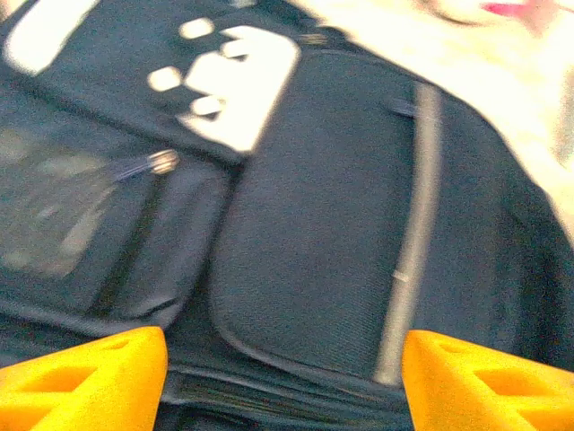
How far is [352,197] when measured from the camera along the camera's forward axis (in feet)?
0.730

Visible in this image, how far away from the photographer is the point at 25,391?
0.064 metres

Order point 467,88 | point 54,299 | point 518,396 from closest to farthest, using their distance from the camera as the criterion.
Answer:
point 518,396, point 54,299, point 467,88

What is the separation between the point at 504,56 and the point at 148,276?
1.639ft

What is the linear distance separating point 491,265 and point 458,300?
3.9cm

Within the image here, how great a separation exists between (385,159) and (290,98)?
0.266ft

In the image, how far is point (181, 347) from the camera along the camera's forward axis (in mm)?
174

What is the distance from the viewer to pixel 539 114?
1.302ft

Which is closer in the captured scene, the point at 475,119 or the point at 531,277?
the point at 531,277

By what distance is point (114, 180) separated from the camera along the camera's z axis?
211 millimetres

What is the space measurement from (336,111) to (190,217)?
0.435ft

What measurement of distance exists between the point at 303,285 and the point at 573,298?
0.158 m

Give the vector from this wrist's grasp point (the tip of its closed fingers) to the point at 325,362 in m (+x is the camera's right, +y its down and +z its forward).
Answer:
(0.021, 0.036, 0.077)

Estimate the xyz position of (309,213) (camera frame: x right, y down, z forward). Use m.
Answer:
(0.017, -0.003, 0.213)

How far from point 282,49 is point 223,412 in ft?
0.848

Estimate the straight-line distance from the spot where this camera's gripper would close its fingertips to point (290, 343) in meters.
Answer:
0.083

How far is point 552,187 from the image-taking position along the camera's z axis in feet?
1.124

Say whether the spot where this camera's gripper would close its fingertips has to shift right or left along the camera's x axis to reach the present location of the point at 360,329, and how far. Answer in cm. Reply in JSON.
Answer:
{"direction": "right", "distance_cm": 4.1}

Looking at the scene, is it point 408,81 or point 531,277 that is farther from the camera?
point 408,81

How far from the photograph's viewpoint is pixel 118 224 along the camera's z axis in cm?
19.9

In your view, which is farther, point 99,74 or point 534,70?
point 534,70

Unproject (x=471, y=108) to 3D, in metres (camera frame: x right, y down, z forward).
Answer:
(0.150, -0.087, 0.275)

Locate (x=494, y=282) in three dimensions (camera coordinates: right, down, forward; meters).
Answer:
(0.131, 0.039, 0.214)

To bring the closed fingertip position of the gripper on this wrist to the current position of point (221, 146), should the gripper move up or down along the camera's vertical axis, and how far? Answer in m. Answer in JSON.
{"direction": "up", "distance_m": 0.081}

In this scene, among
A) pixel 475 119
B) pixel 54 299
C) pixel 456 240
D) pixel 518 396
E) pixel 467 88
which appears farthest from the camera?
pixel 467 88

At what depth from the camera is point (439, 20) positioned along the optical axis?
463 mm

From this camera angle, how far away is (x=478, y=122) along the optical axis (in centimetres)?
26.7
